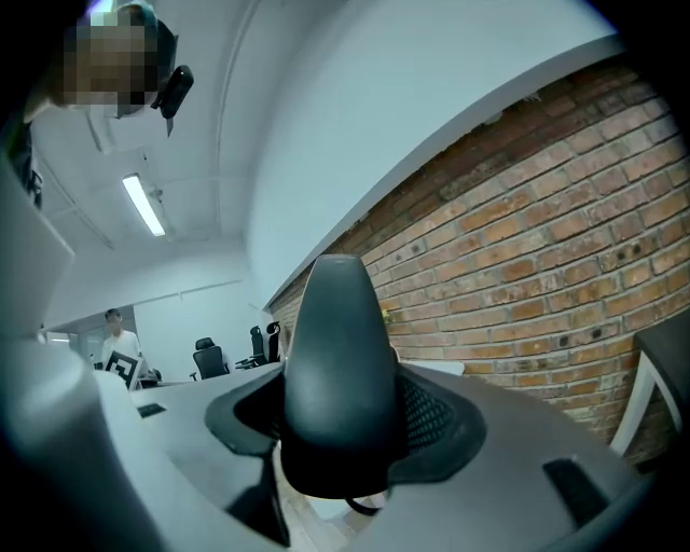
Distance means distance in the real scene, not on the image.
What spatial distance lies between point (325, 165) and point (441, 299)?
722 millimetres

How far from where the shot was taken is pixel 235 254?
9.184ft

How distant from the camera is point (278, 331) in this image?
202.4 cm

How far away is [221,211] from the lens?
2167mm

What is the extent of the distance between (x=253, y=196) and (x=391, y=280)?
6.438 ft

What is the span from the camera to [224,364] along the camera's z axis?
2.184 m

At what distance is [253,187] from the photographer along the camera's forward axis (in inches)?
65.94

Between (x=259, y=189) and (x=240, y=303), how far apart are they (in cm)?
206.5

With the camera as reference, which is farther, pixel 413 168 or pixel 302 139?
pixel 302 139

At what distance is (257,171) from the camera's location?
59.07 inches

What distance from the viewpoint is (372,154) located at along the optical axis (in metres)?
0.449

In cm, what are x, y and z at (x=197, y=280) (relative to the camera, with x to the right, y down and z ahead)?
(-264.6, 4.9, 233.8)

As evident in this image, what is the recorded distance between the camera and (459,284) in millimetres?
453

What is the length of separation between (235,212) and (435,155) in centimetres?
294.3

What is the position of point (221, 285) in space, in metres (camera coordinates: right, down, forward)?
(-2.246, 0.128, 2.543)

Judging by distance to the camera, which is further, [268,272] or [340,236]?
[268,272]

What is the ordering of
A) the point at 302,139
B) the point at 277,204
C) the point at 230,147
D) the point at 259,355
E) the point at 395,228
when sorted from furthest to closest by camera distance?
1. the point at 259,355
2. the point at 230,147
3. the point at 277,204
4. the point at 302,139
5. the point at 395,228
